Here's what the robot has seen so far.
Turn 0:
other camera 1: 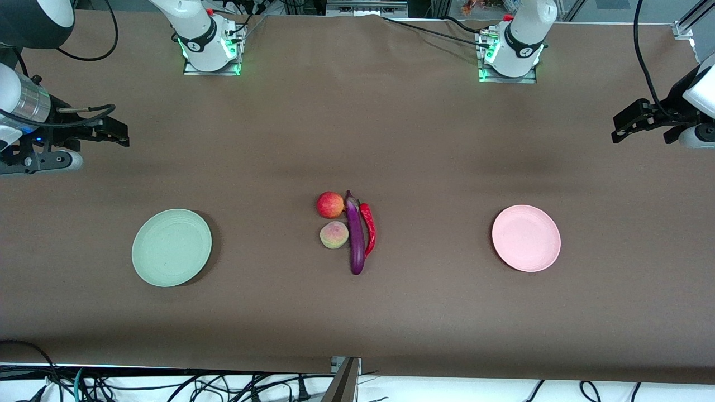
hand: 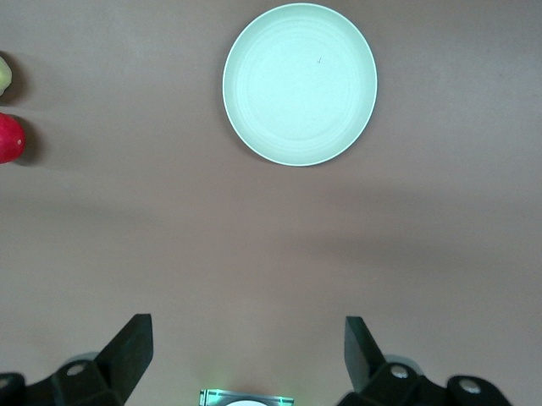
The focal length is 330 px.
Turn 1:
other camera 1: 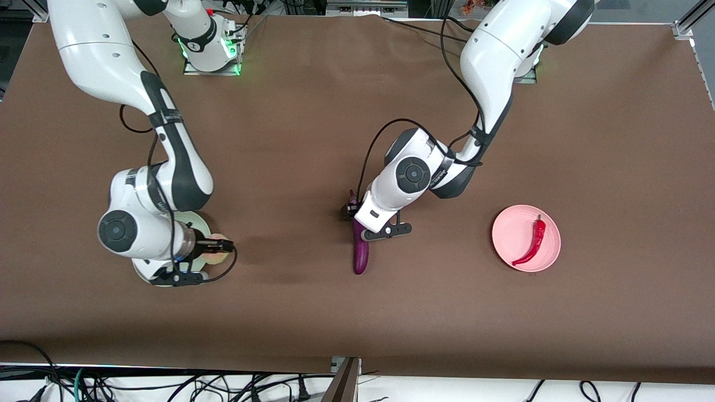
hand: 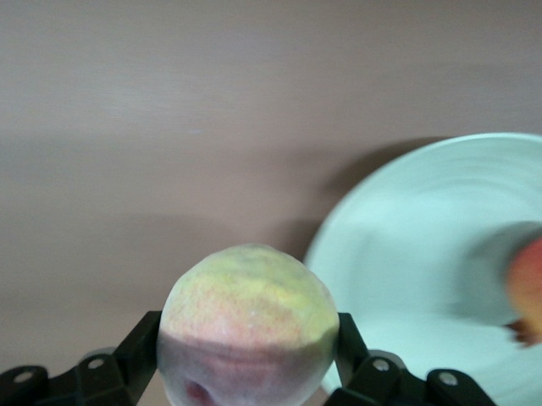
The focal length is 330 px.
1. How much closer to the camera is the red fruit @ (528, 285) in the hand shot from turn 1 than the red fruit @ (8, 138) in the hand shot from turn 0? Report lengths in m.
0.266m
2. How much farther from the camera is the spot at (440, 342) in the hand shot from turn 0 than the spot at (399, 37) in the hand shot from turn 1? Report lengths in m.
0.432m
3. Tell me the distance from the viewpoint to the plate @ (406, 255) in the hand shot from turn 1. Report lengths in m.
0.230m
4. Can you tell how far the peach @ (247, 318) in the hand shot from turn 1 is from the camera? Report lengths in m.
0.117m
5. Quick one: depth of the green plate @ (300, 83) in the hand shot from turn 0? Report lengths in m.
0.493m
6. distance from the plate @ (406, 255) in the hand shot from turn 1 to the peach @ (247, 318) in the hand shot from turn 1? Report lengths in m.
0.154m
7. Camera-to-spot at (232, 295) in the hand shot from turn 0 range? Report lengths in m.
0.606m
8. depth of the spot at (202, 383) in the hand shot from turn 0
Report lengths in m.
0.666m
